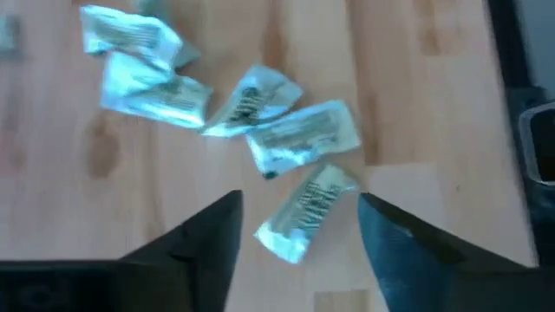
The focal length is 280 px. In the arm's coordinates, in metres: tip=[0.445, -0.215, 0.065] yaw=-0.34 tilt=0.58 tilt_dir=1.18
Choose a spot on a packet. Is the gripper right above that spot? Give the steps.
Packet: at (286, 233)
Going straight down, the gripper lands at: (296, 212)
Error right in the image: about -0.005 m
Error up in the image: about -0.011 m
Image right, in the arm's axes = (cos(yaw), sin(yaw)) = (cos(-0.34), sin(-0.34)) = (0.943, -0.333)
Image up, in the arm's axes = (-sin(yaw), cos(yaw)) = (0.333, 0.943)
Move = error right * image right + error up * image up = -0.005 * (0.943, -0.333) + (-0.011) * (0.333, 0.943) = (-0.008, -0.009) m
Target = tip + move = (0.445, -0.215) + (-0.008, -0.009) = (0.437, -0.224) m
Distance to move = sqrt((-0.008)^2 + (-0.009)^2) = 0.012 m
Lined up (within 0.02 m)? 0.012 < 0.02, so yes
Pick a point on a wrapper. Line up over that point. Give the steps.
Wrapper: at (266, 94)
Going straight down, the gripper lands at: (296, 212)
Error right in the image: about -0.016 m
Error up in the image: about 0.071 m
Image right, in the arm's axes = (cos(yaw), sin(yaw)) = (cos(-0.34), sin(-0.34)) = (0.943, -0.333)
Image up, in the arm's axes = (-sin(yaw), cos(yaw)) = (0.333, 0.943)
Move = error right * image right + error up * image up = -0.016 * (0.943, -0.333) + 0.071 * (0.333, 0.943) = (0.009, 0.072) m
Target = tip + move = (0.445, -0.215) + (0.009, 0.072) = (0.454, -0.143) m
Distance to move = sqrt(0.009^2 + 0.072^2) = 0.073 m
Lined up already (within 0.02 m)? 0.073 >= 0.02, so no
